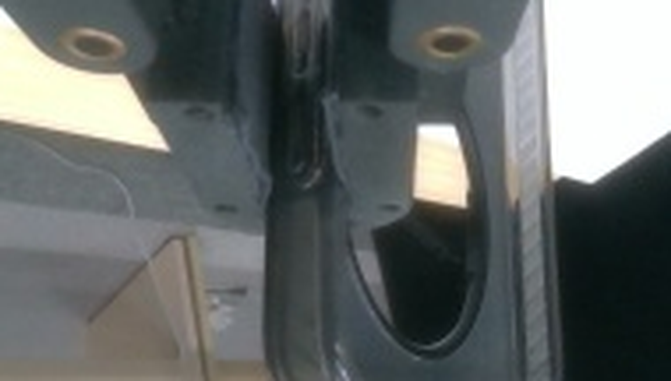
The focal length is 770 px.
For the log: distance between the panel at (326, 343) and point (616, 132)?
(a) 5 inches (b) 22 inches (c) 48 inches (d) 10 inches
b
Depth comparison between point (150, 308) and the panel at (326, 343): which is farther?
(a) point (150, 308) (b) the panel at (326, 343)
a
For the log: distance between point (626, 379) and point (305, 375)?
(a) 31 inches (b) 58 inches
b
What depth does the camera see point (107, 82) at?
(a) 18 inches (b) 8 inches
a
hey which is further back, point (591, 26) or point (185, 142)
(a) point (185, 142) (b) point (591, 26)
b
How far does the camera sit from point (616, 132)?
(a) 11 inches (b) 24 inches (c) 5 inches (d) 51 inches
b
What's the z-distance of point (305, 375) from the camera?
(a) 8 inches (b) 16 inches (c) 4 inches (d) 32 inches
c
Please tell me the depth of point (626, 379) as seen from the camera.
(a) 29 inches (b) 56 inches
b
